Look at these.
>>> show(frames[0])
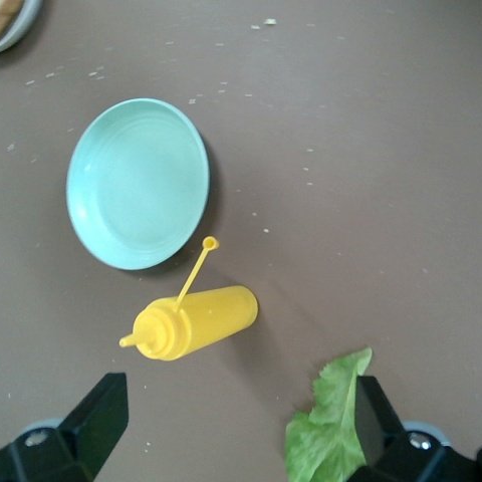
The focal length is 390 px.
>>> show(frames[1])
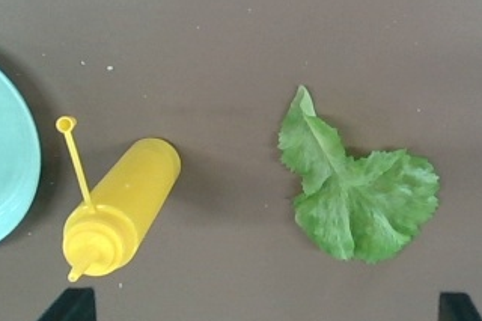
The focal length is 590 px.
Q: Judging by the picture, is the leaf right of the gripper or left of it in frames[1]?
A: Right
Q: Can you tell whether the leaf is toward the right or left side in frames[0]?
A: Right
